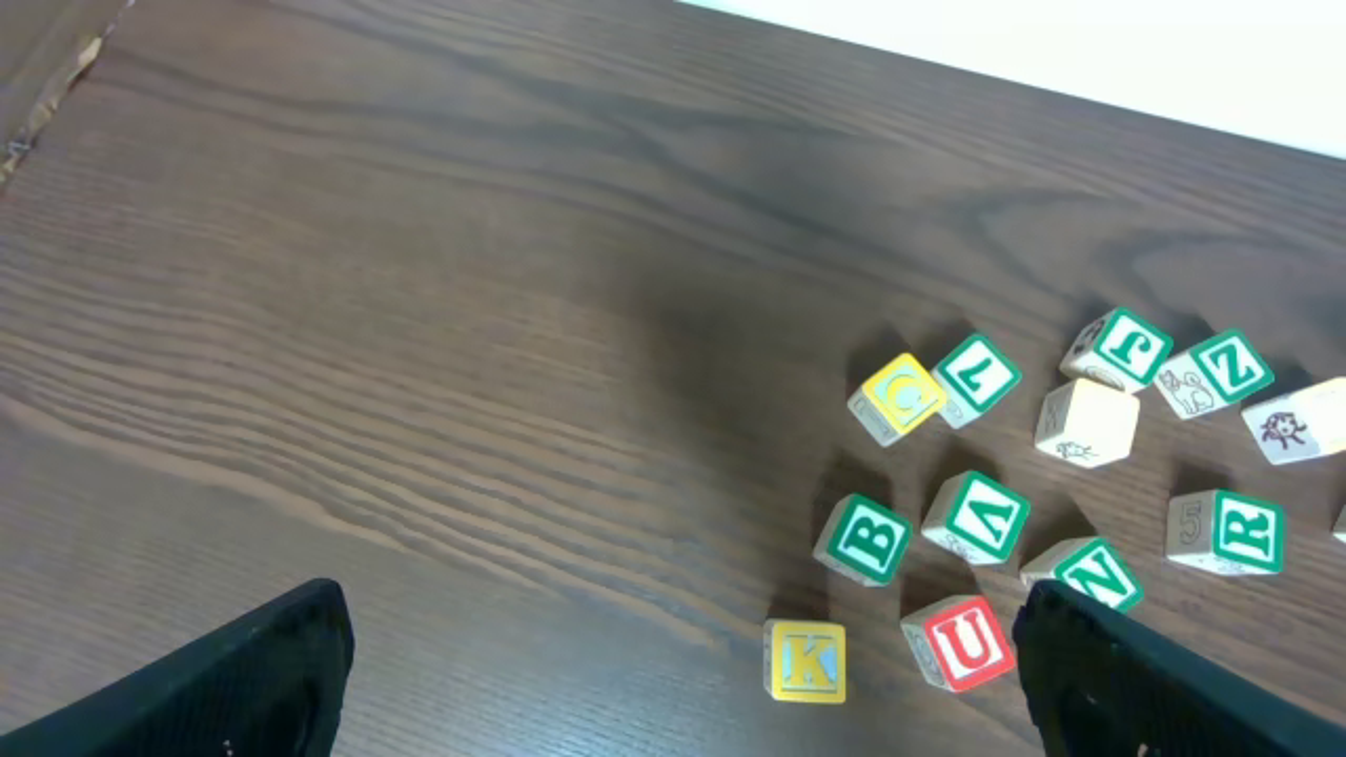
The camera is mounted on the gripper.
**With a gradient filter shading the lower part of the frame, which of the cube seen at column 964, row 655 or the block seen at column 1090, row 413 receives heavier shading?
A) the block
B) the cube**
B) the cube

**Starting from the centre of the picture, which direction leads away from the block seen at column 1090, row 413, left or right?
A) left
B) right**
A) left

